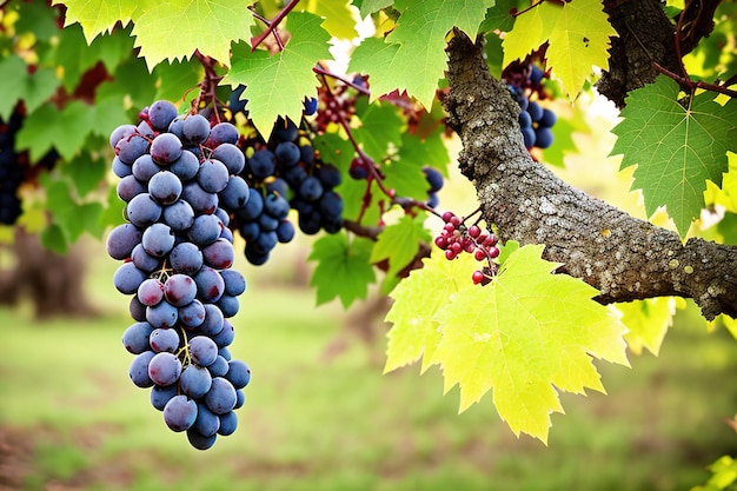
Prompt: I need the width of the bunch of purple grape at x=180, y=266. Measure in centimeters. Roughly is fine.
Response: 7 centimeters.

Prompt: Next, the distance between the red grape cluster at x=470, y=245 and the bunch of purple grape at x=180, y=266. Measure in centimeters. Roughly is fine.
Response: 18 centimeters.

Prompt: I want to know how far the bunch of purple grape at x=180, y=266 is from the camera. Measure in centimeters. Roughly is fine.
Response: 62 centimeters.

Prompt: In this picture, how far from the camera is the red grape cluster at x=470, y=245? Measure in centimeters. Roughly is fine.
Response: 68 centimeters.

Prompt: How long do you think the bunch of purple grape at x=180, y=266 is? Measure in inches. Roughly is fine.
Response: 8 inches.

